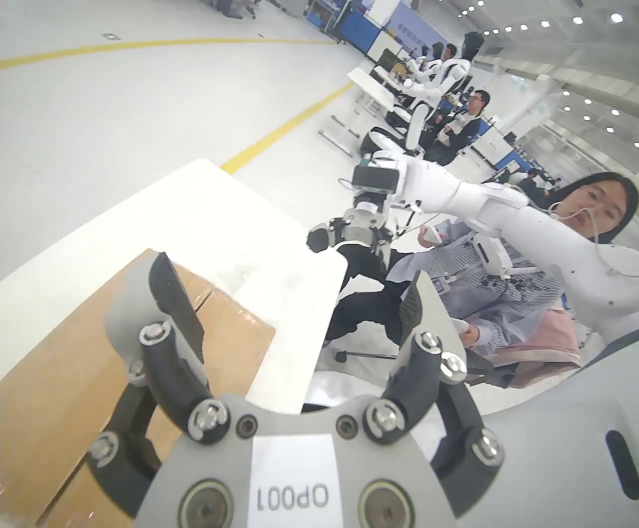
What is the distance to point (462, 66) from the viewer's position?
7.116 ft

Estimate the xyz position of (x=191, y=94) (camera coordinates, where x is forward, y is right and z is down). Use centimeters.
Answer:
(200.8, -97.5, -143.4)

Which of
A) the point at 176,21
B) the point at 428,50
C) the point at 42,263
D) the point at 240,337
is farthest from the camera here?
the point at 428,50

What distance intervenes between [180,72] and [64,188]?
171.8 cm

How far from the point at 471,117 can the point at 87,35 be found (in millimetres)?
4077

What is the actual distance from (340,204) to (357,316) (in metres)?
1.44

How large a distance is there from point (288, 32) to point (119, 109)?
5.20 meters

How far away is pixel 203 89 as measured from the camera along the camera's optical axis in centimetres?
214.8

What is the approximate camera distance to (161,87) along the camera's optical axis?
1.86 metres

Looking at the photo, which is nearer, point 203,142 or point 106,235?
point 106,235

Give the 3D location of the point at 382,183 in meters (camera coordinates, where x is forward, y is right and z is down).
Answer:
(0.343, 0.114, -0.111)

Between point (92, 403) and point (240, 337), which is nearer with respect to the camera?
point (92, 403)

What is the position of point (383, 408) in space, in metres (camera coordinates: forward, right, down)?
(0.060, 0.021, 0.038)

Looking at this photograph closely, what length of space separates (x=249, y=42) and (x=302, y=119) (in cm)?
187.4

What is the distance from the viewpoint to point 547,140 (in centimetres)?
499.2

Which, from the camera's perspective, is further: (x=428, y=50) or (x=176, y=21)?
(x=428, y=50)

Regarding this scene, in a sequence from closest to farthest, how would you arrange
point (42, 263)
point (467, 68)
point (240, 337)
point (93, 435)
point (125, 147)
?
point (93, 435) < point (240, 337) < point (42, 263) < point (125, 147) < point (467, 68)

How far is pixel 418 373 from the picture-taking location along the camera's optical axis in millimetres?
73

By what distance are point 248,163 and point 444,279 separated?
1.66 m

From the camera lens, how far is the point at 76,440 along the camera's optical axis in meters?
0.22

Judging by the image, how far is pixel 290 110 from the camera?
2.82 metres

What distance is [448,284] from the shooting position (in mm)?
836

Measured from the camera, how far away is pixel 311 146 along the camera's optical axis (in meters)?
2.60
